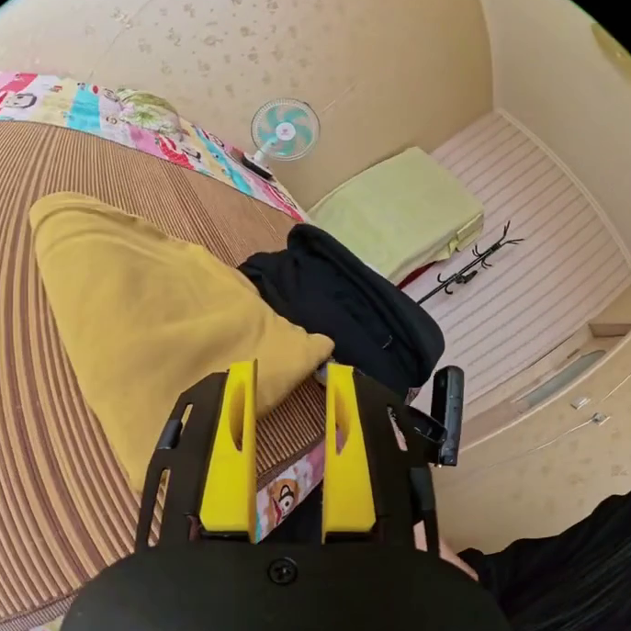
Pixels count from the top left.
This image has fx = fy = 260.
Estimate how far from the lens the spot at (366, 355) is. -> 495 millimeters
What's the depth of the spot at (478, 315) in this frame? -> 2454 millimeters
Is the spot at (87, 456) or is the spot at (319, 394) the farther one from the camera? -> the spot at (319, 394)
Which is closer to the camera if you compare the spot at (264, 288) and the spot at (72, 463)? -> the spot at (72, 463)
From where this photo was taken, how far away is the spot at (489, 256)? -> 2401 millimeters
